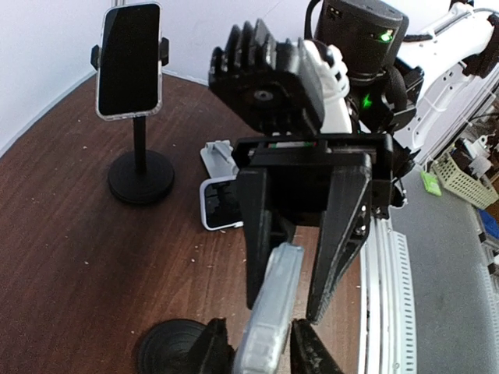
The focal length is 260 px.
[request] To push the phone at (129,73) off the farther of the photo's left and right edges, which side of it do I poke, right or left?
[reply] left
[request] If I flick the stand at (141,177) sideways toward whichever left-or-right border of the image is farthest, does it go left or right?
[reply] right
